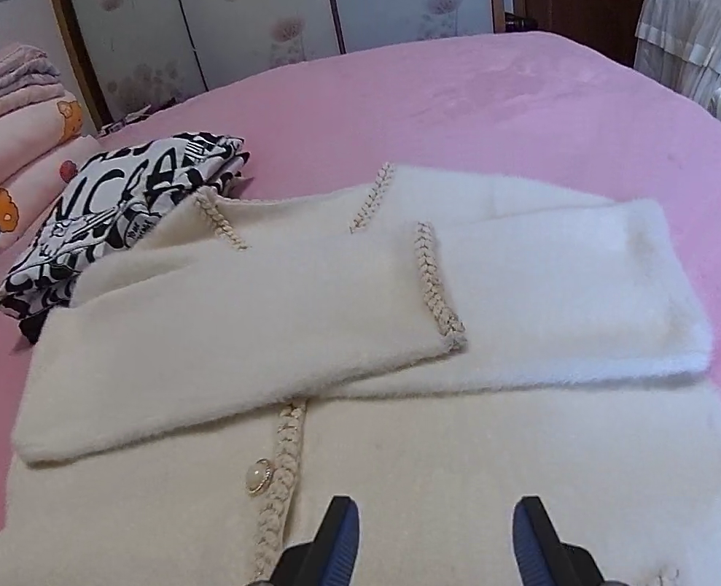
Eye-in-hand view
Prompt: Between point 235,409 and point 380,149, which is at greater depth? Return JSON.
Response: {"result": "point 380,149"}

Prompt: Between point 693,118 and point 364,17, which is at greater depth? Return JSON.
Response: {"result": "point 364,17"}

Prompt: Between point 450,14 and point 455,428, which is at greater depth? Return JSON.
Response: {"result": "point 450,14"}

Prompt: I want to know how far point 364,17 is from point 235,409. (Unit: cm) Return JSON.
Response: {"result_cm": 202.0}

Prompt: Could you estimate how far point 116,572 is from the camera, in cm? Return JSON.
Response: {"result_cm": 19.5}

Prompt: Could you tell me how far apart point 380,149 and point 450,14 really are, in cm? Return JSON.
Response: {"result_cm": 165.1}

